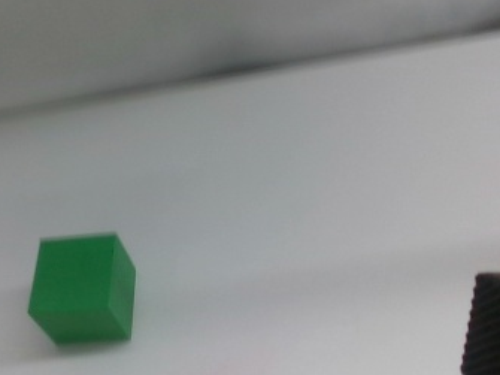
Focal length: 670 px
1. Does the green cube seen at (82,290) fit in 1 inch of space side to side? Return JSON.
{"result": false}
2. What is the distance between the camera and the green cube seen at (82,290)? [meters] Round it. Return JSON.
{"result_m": 0.40}
